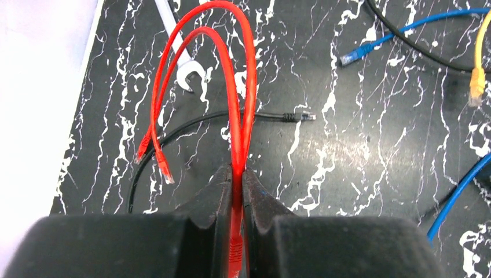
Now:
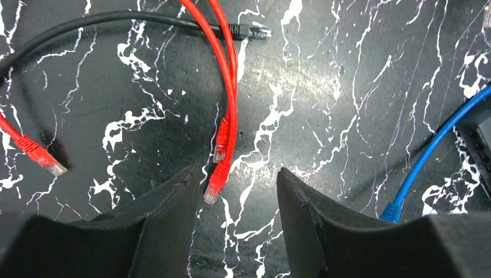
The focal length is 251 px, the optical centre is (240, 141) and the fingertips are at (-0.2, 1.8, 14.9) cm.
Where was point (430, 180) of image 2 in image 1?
[464, 226]
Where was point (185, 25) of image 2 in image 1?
[261, 115]
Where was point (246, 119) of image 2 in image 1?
[301, 173]
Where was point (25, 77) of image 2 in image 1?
[168, 148]
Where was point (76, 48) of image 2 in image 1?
[197, 131]
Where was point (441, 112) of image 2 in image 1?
[459, 167]
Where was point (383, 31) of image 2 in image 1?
[396, 112]
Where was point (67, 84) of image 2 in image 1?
[190, 151]
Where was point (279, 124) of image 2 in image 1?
[325, 177]
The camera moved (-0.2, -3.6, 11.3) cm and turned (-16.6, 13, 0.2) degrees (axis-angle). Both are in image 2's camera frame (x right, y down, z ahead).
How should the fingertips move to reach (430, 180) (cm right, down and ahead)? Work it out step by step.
Match in image 1: (464, 226)
Lens distortion: small
Corrected for the turn = (464, 226) rotated by (16.6, -13, -0.2) degrees = (370, 143)
Disparity in x = 370 - 430 = -60 px
Pixels from centre = 370 - 240 = 130 px
Depth = (focal length × move right - pixels from centre × move ahead) / disparity = (251 × (-0.2) - 130 × 11.3) / (-60) = (-50.2 - 1469) / (-60) = -1519.2 / (-60) = 25.3 cm
Right of the camera ≈ 19.4 cm
Down from the camera ≈ 4.1 cm
Offset = (right, down, depth) - fingertips = (19.4, 4.1, 25.3) - (-0.2, 1.8, 14.9) = (19.6, 2.3, 10.4) cm
Between the fingers? no
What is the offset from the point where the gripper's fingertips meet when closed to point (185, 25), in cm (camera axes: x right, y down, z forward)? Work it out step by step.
Match in image 1: (261, 115)
Lens distortion: small
Corrected for the turn = (261, 115) rotated by (16.6, -13, -0.2) degrees = (203, 36)
Disparity in x = 203 - 185 = 18 px
Pixels from centre = 203 - 240 = -37 px
Depth = (focal length × move right - pixels from centre × move ahead) / disparity = (251 × (-0.2) - (-37) × 11.3) / 18 = (-50.2 - (-418.1)) / 18 = 367.9 / 18 = 20.4 cm
Right of the camera = (x - centre x) × depth / focal length = (185 - 240) × 20.4 / 251 = -4.5 cm
Down from the camera = (y - centre y) × depth / focal length = (25 - 141) × 20.4 / 251 = -9.4 cm
Offset = (right, down, depth) - fingertips = (-4.5, -9.4, 20.4) - (-0.2, 1.8, 14.9) = (-4.3, -11.2, 5.5) cm
Between the fingers? no
